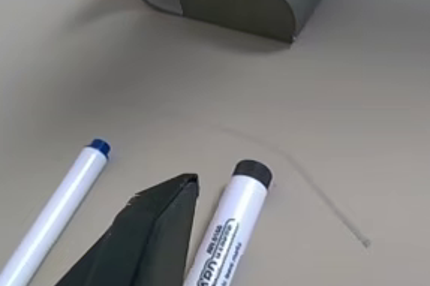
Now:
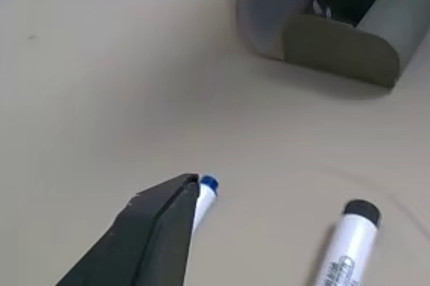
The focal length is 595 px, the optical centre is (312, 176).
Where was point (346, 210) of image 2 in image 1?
[237, 171]
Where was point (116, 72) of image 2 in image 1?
[8, 30]
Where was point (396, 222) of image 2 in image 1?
[287, 179]
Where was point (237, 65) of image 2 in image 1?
[136, 21]
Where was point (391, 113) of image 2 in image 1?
[290, 70]
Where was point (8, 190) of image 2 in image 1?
out of view
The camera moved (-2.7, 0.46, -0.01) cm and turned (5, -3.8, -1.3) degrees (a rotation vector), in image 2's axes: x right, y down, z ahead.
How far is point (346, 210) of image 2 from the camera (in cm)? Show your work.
Same point in image 1: (237, 171)
Lens distortion: small
Corrected for the turn = (237, 171) rotated by (-5, 3.8, 1.3) degrees = (276, 222)
Parallax in x = 276 − 346 = -70 px
Pixels from centre = 276 − 312 = -36 px
Depth = (focal length × move right − pixels from centre × move ahead) ÷ parallax = (595 × (-2.7) − (-36) × (-0.01)) ÷ (-70) = (-1606.5 − 0.36) ÷ (-70) = -1606.86 ÷ (-70) = 23.0 cm
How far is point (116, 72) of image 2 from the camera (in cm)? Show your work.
Same point in image 1: (8, 30)
Lens distortion: small
Corrected for the turn = (8, 30) rotated by (-5, 3.8, 1.3) degrees = (64, 82)
Parallax in x = 64 − 116 = -52 px
Pixels from centre = 64 − 312 = -248 px
Depth = (focal length × move right − pixels from centre × move ahead) ÷ parallax = (595 × (-2.7) − (-248) × (-0.01)) ÷ (-52) = (-1606.5 − 2.48) ÷ (-52) = -1608.98 ÷ (-52) = 30.9 cm
